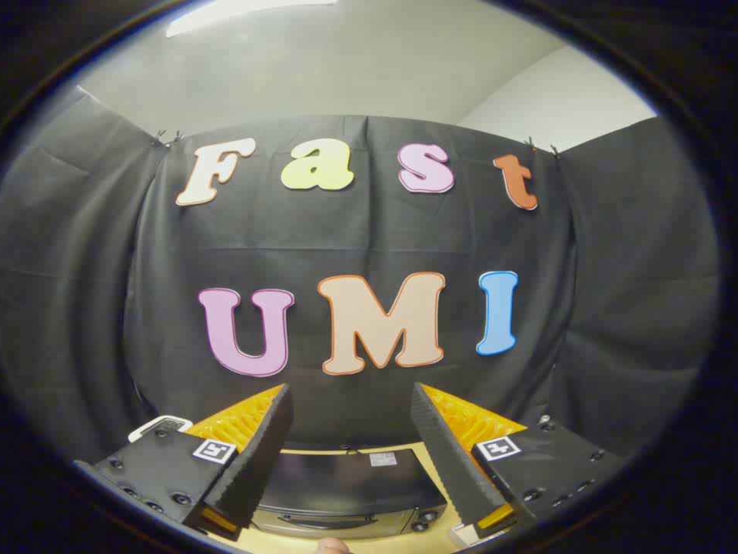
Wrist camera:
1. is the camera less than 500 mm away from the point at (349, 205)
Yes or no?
no
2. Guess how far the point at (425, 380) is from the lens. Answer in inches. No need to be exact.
27 in
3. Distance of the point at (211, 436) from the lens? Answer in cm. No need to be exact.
7 cm
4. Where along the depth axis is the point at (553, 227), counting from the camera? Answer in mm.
847 mm
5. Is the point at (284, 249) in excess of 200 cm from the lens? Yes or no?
no
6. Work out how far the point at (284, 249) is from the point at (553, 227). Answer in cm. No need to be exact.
105 cm
